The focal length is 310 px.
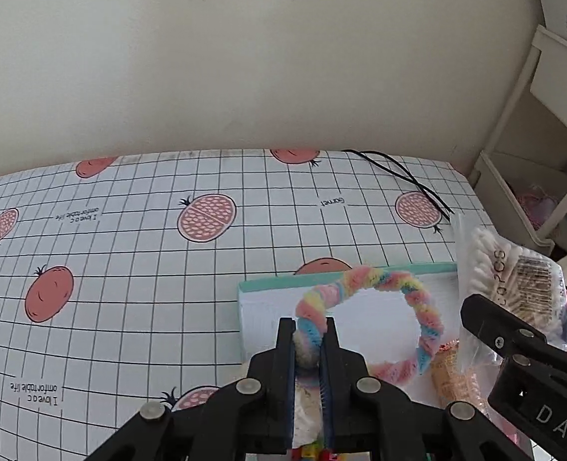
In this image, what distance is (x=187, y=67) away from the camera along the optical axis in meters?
0.435

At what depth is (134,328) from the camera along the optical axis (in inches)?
10.61

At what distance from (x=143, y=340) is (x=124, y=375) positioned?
0.041 metres

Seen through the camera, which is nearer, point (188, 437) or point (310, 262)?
point (188, 437)

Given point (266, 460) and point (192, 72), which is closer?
point (266, 460)

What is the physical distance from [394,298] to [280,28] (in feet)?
1.363

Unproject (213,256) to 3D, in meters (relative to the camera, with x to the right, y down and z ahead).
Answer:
(-0.081, 0.029, 0.345)

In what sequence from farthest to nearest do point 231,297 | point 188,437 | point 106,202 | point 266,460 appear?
1. point 106,202
2. point 231,297
3. point 266,460
4. point 188,437

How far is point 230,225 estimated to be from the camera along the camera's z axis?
387mm

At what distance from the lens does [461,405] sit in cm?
6.0

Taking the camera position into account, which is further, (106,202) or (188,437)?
(106,202)

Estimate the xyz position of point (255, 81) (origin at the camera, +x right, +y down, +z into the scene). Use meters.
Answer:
(-0.048, -0.244, 0.458)

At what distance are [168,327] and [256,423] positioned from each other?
0.236m

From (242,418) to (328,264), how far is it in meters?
0.280

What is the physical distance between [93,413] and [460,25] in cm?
74.0

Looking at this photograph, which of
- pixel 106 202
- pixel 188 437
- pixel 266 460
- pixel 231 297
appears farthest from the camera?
pixel 106 202

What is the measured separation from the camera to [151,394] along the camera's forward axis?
221 millimetres

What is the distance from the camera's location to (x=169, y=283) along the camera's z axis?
315mm

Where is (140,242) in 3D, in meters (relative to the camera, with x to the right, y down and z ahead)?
(-0.183, 0.013, 0.361)

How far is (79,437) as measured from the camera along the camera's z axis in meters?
0.177

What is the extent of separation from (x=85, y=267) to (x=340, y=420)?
373mm

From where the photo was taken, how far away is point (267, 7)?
1.214 ft

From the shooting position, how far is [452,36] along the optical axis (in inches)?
15.85
